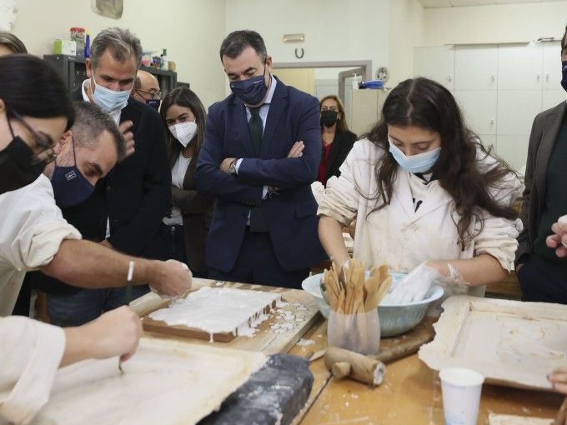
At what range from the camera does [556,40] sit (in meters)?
8.23

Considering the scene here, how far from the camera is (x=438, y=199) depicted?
2146 mm

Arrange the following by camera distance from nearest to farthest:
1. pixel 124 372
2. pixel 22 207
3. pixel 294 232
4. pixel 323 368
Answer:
pixel 124 372, pixel 323 368, pixel 22 207, pixel 294 232

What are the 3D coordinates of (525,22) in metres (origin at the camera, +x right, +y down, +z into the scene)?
(3.21, -2.53, 8.86)

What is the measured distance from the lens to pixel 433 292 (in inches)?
75.9

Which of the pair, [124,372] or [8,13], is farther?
[8,13]

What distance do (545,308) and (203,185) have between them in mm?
1606

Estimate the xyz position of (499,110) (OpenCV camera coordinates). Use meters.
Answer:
(2.69, -1.28, 8.32)

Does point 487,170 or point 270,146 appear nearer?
point 487,170

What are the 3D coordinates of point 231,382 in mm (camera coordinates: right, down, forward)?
(-96, 313, 1192)

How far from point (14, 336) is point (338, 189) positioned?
1.46 metres

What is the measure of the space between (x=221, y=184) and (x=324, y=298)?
126 centimetres

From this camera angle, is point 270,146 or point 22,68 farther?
point 270,146

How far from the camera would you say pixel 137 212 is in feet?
9.31

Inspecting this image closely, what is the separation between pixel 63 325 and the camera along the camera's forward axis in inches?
97.8

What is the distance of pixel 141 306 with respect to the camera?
76.8 inches

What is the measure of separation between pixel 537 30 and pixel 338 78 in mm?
2688

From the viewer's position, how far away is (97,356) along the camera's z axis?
116cm

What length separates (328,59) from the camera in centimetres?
721

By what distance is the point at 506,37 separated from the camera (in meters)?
8.97

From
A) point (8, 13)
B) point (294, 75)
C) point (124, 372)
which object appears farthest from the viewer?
point (294, 75)

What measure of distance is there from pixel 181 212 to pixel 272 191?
91 cm

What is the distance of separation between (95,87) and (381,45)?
15.9 ft
